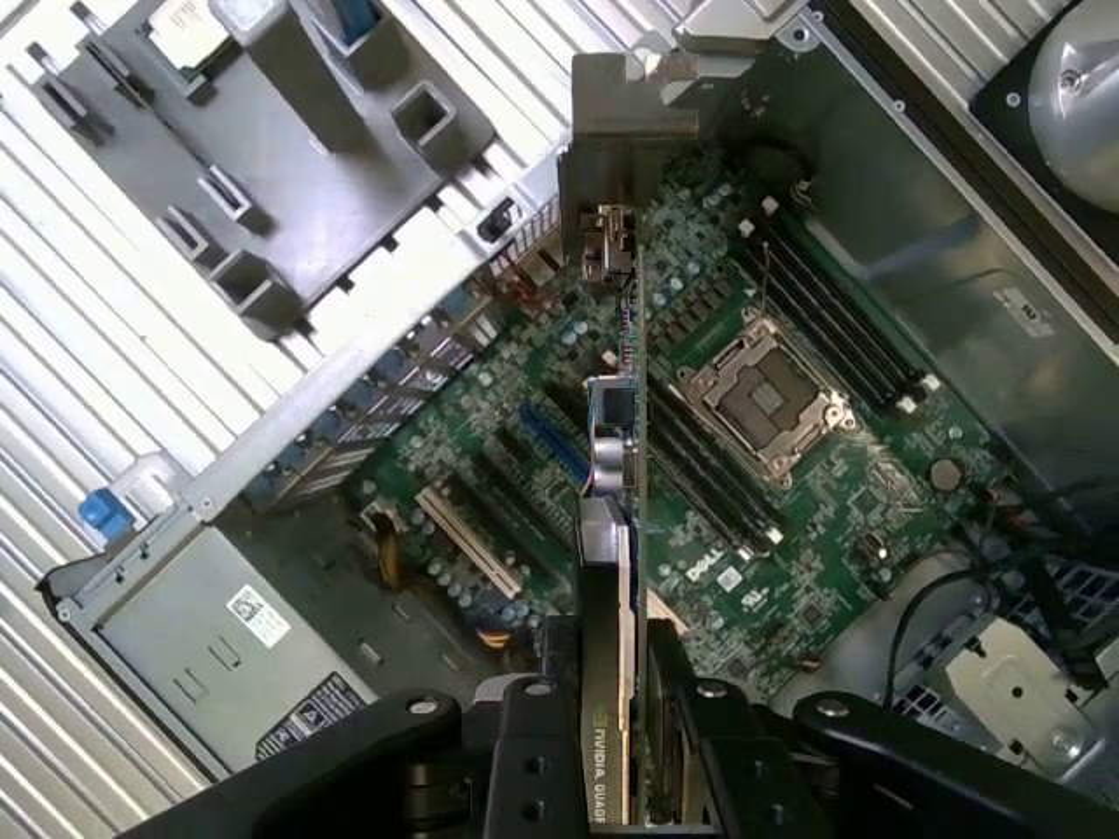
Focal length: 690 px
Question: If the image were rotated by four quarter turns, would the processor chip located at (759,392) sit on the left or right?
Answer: right

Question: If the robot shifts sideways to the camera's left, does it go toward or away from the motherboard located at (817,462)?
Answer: away from

